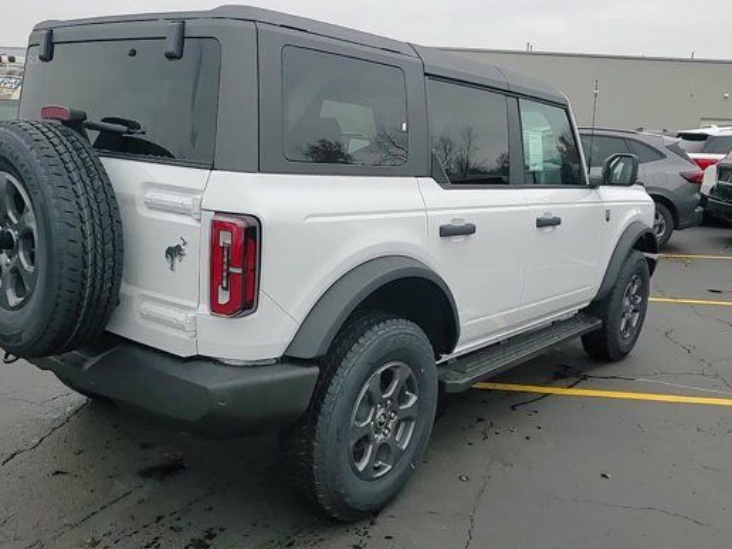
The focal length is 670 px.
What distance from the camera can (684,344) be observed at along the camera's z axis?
577cm

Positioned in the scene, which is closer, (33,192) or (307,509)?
(33,192)

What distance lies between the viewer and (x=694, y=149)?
1317 centimetres

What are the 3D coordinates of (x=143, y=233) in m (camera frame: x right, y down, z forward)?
(-0.83, -0.15, 2.48)

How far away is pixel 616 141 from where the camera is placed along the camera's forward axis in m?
9.91

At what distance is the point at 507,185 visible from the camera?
146 inches

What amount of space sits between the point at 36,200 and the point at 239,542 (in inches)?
61.6

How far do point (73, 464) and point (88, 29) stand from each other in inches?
81.5

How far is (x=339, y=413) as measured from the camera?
264 cm

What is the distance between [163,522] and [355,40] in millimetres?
2221

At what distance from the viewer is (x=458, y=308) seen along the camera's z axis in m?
3.36

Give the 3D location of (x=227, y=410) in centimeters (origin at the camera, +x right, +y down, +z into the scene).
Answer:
(-48, 48, 233)

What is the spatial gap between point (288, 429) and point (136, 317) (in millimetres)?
745

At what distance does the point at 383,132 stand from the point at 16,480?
7.76ft

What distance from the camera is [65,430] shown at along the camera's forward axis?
3.63m

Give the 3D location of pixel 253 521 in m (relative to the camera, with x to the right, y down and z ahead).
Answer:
(-0.49, 1.07, 2.89)

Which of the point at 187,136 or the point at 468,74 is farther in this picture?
the point at 468,74

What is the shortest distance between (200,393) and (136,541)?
871 millimetres

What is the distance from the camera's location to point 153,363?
8.05ft

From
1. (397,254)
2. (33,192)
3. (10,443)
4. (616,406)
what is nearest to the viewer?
(33,192)

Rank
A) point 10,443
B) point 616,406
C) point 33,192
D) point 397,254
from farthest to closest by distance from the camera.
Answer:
point 616,406 → point 10,443 → point 397,254 → point 33,192

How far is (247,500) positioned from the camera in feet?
10.0

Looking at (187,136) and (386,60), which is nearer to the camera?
(187,136)
